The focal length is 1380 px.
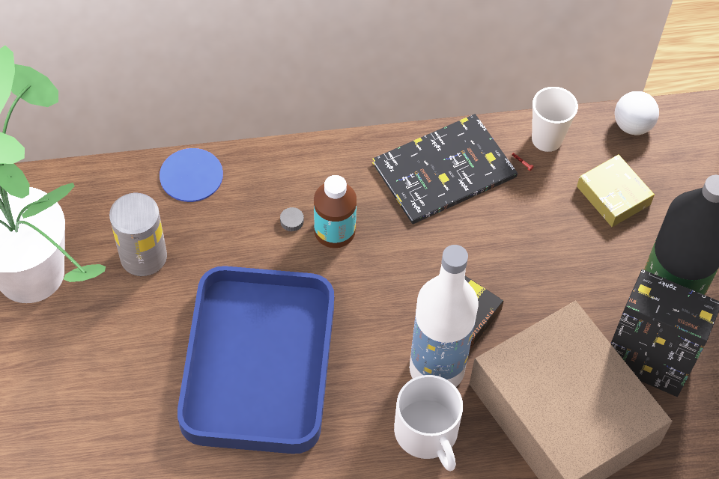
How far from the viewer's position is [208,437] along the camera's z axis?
1.782m

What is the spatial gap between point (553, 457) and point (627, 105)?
58.7 centimetres

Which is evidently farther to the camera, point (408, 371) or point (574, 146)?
point (574, 146)

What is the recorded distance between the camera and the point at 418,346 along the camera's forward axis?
1.775 meters

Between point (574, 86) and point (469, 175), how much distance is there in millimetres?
698

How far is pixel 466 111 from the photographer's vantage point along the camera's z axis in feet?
8.740

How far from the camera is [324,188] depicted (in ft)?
6.179

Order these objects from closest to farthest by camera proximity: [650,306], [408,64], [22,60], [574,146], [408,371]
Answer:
[650,306] → [408,371] → [574,146] → [22,60] → [408,64]

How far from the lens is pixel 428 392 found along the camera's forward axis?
182.3 cm

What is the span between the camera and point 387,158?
6.684ft

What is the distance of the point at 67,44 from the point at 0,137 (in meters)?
0.753

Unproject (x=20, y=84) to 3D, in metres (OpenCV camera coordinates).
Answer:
(-0.413, -0.189, 1.676)

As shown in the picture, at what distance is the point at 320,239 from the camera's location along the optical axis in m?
1.965

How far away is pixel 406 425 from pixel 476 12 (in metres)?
0.930

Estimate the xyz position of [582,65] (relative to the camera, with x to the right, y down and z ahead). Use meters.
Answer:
(0.419, -0.327, 2.589)

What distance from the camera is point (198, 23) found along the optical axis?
233.1cm

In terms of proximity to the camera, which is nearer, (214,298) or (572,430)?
(572,430)

